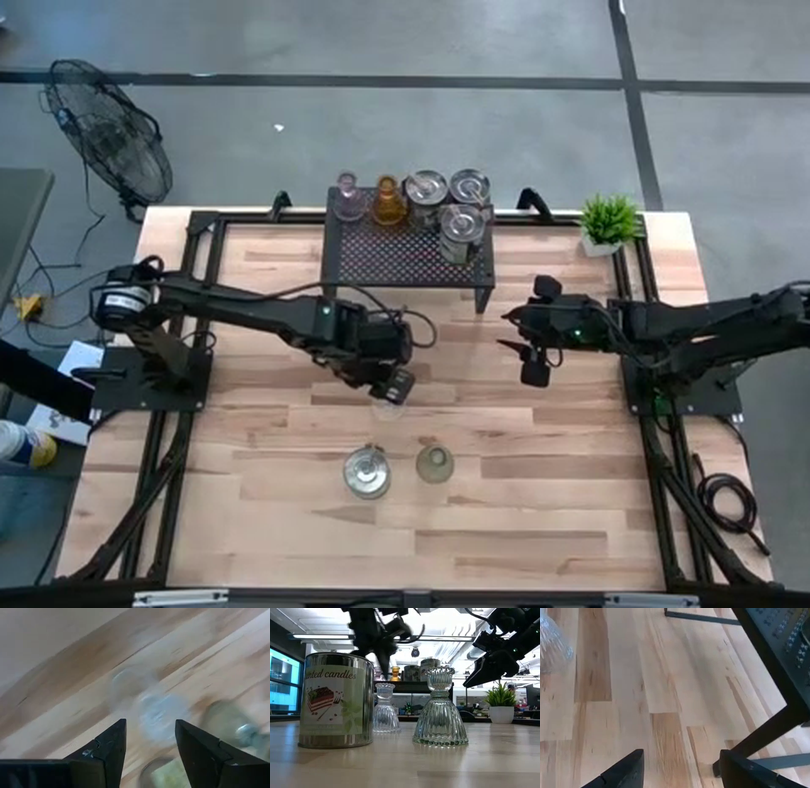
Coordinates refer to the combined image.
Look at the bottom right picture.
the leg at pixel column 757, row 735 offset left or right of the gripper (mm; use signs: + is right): 63
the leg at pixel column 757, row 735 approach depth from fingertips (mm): 51
